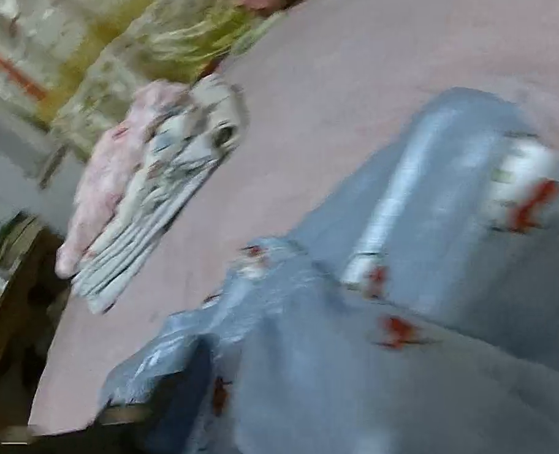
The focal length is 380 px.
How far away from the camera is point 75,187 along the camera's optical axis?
1.38 meters

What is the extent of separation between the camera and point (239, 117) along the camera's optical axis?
436 mm

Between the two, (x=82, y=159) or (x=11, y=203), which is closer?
(x=82, y=159)

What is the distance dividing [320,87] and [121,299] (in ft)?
1.11

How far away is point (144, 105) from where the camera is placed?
40.3 centimetres

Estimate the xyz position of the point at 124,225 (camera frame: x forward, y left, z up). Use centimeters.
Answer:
(43.1, 18.8, 0.3)

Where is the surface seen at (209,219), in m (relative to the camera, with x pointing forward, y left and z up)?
(0.341, 0.064, 0.007)

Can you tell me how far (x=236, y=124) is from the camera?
0.42m

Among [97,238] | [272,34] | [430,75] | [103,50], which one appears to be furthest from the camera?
[103,50]

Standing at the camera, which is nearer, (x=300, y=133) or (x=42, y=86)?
(x=300, y=133)

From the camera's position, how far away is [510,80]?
143mm

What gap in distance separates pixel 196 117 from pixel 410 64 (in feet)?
0.87

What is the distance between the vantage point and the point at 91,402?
0.33 meters

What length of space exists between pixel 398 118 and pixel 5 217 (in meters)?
1.83

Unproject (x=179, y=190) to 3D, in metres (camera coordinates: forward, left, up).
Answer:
(0.421, 0.115, 0.042)

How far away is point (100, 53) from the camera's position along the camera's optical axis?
96.9 centimetres

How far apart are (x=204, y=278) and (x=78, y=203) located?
0.29 metres

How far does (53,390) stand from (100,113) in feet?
2.85

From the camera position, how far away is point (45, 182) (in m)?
1.36

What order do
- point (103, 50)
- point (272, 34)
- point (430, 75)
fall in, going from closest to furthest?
point (430, 75)
point (272, 34)
point (103, 50)

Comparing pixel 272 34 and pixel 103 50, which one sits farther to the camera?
pixel 103 50

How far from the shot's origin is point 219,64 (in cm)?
111.9

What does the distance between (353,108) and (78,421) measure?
407 mm
